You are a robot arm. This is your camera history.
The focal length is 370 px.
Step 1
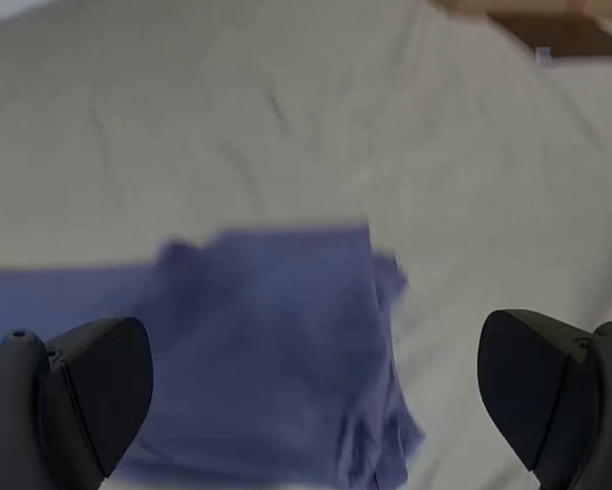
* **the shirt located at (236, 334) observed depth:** 0.253 m
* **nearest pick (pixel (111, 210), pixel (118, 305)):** pixel (118, 305)
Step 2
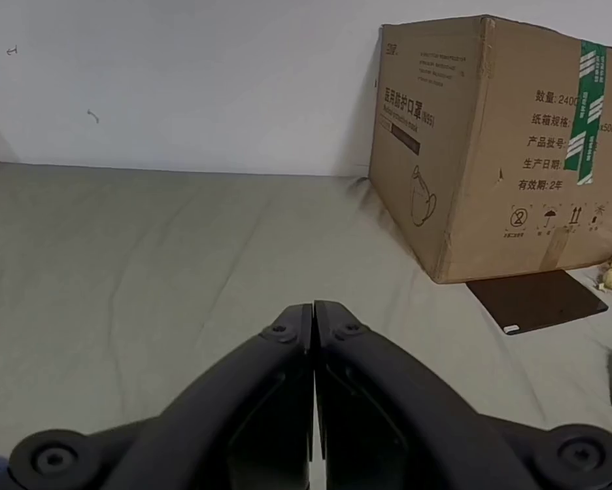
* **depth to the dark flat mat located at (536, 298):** 0.647 m
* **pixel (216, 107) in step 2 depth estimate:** 1.064 m
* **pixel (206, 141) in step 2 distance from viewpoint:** 1.116 m
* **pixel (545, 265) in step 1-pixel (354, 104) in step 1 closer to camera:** pixel (545, 265) in step 1
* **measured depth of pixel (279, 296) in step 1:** 0.265 m
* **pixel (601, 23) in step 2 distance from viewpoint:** 0.985 m
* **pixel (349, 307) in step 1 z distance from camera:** 0.259 m
